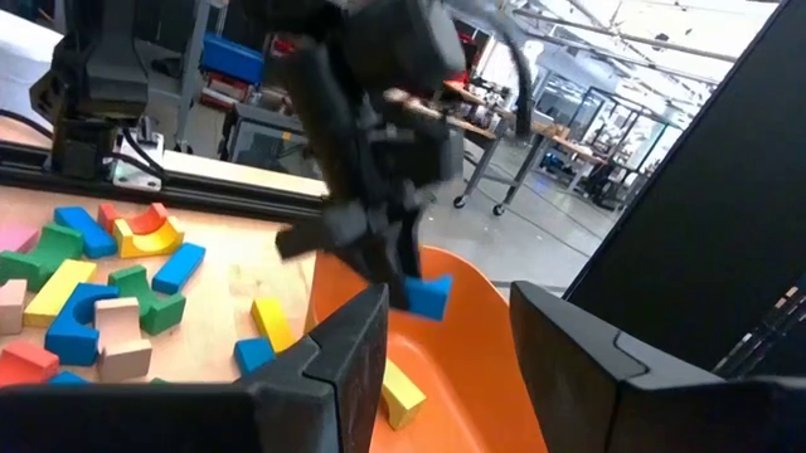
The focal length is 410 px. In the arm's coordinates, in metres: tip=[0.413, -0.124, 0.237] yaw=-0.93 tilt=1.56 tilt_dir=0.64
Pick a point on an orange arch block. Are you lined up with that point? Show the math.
Orange arch block: at (160, 243)
Spot straight below the gripper: below the picture
Offset right in the picture ≈ -0.216 m
Offset up in the picture ≈ 0.304 m
Picture right, in the arm's axes = (cos(yaw), sin(yaw)) = (cos(-0.93), sin(-0.93)) = (0.598, -0.802)
Picture up, in the arm's axes = (-sin(yaw), cos(yaw)) = (0.802, 0.598)
Move = offset right × picture right + offset up × picture up = -0.216 × (0.598, -0.802) + 0.304 × (0.802, 0.598) = (0.115, 0.355) m
Goal = tip + move = (0.413, -0.124) + (0.115, 0.355) = (0.528, 0.231) m
Distance to move = √(0.115² + 0.355²) = 0.373 m
Lined up (within 0.02 m)? 0.373 ≥ 0.02, so no
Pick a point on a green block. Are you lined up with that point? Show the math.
Green block: at (160, 312)
Spot straight below the gripper: below the picture
Offset right in the picture ≈ -0.157 m
Offset up in the picture ≈ 0.197 m
Picture right, in the arm's axes = (cos(yaw), sin(yaw)) = (cos(-0.93), sin(-0.93)) = (0.598, -0.802)
Picture up, in the arm's axes = (-sin(yaw), cos(yaw)) = (0.802, 0.598)
Move = offset right × picture right + offset up × picture up = -0.157 × (0.598, -0.802) + 0.197 × (0.802, 0.598) = (0.064, 0.244) m
Goal = tip + move = (0.413, -0.124) + (0.064, 0.244) = (0.477, 0.120) m
Distance to move = √(0.064² + 0.244²) = 0.252 m
Lined up (within 0.02 m)? 0.252 ≥ 0.02, so no
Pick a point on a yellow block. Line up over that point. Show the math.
Yellow block: at (73, 272)
Spot straight below the gripper: below the picture
Offset right in the picture ≈ -0.240 m
Offset up in the picture ≈ 0.212 m
Picture right, in the arm's axes = (cos(yaw), sin(yaw)) = (cos(-0.93), sin(-0.93)) = (0.598, -0.802)
Picture up, in the arm's axes = (-sin(yaw), cos(yaw)) = (0.802, 0.598)
Move = offset right × picture right + offset up × picture up = -0.240 × (0.598, -0.802) + 0.212 × (0.802, 0.598) = (0.027, 0.319) m
Goal = tip + move = (0.413, -0.124) + (0.027, 0.319) = (0.440, 0.195) m
Distance to move = √(0.027² + 0.319²) = 0.320 m
Lined up to begin with (within 0.02 m)? 0.320 ≥ 0.02, so no
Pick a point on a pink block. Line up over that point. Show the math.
Pink block: at (18, 237)
Spot straight below the gripper: below the picture
Offset right in the picture ≈ -0.302 m
Offset up in the picture ≈ 0.234 m
Picture right, in the arm's axes = (cos(yaw), sin(yaw)) = (cos(-0.93), sin(-0.93)) = (0.598, -0.802)
Picture up, in the arm's axes = (-sin(yaw), cos(yaw)) = (0.802, 0.598)
Move = offset right × picture right + offset up × picture up = -0.302 × (0.598, -0.802) + 0.234 × (0.802, 0.598) = (0.007, 0.382) m
Goal = tip + move = (0.413, -0.124) + (0.007, 0.382) = (0.420, 0.258) m
Distance to move = √(0.007² + 0.382²) = 0.382 m
Lined up to begin with (within 0.02 m)? 0.382 ≥ 0.02, so no
